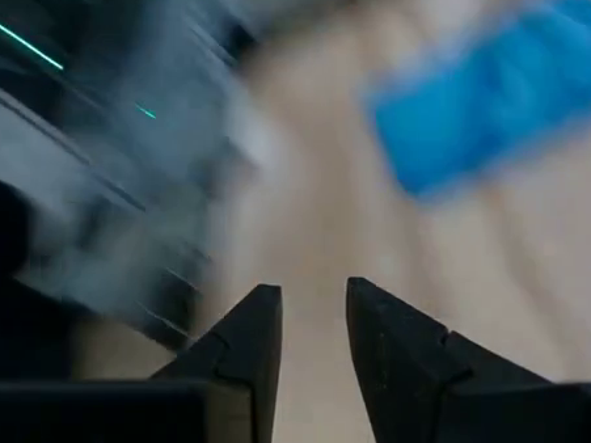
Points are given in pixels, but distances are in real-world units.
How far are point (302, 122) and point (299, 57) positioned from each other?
135mm

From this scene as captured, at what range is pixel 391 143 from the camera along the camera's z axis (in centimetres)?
32.5

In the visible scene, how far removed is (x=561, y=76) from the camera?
0.273 meters

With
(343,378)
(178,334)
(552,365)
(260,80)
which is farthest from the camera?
(260,80)

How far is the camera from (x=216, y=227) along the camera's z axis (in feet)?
1.305

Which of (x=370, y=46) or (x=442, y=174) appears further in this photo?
(x=370, y=46)

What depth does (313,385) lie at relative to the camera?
249 mm

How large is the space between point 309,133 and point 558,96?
204 millimetres

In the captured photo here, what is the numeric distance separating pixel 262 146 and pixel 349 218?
166 millimetres

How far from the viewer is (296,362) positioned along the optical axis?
265 mm

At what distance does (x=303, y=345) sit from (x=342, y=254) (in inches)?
2.65

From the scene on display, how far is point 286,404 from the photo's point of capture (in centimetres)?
25.1

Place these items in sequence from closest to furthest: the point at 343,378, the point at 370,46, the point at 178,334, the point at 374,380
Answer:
the point at 374,380, the point at 343,378, the point at 178,334, the point at 370,46

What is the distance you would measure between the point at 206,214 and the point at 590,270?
1.036 ft

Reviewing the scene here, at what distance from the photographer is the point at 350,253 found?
29.4 cm

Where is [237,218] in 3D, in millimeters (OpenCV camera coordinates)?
(-54, -3, 389)

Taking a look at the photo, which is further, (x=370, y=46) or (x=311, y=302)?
(x=370, y=46)

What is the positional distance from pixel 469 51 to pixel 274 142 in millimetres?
192

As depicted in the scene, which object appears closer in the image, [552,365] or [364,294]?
[364,294]

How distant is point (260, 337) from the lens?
0.071m

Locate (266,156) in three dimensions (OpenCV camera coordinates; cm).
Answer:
(-3.0, -6.5, 42.6)

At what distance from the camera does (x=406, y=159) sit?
30.4 cm

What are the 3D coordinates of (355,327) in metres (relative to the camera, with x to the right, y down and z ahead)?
(0.013, 0.024, 0.097)
